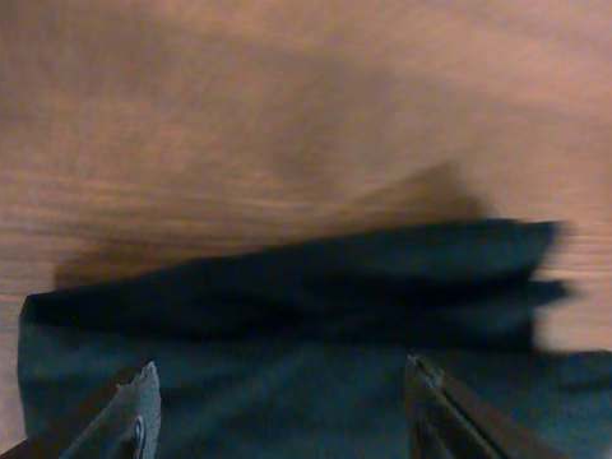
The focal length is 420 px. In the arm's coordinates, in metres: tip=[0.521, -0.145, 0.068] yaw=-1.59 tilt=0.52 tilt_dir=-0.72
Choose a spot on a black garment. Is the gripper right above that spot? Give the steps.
Black garment: at (278, 330)
Going straight down, the gripper lands at: (217, 302)
Offset right in the image: about 0.026 m
Offset up in the image: about -0.014 m
Image right, in the arm's axes = (cos(yaw), sin(yaw)) = (cos(-1.59), sin(-1.59)) = (-0.019, -1.000)
Image up, in the arm's axes = (-sin(yaw), cos(yaw)) = (1.000, -0.019)
Move = offset right * image right + offset up * image up = 0.026 * (-0.019, -1.000) + (-0.014) * (1.000, -0.019) = (-0.014, -0.026) m
Goal = tip + move = (0.521, -0.145) + (-0.014, -0.026) = (0.507, -0.171) m
Length of the move = sqrt((-0.014)^2 + (-0.026)^2) = 0.030 m
Lined up (within 0.02 m)? 0.030 >= 0.02, so no
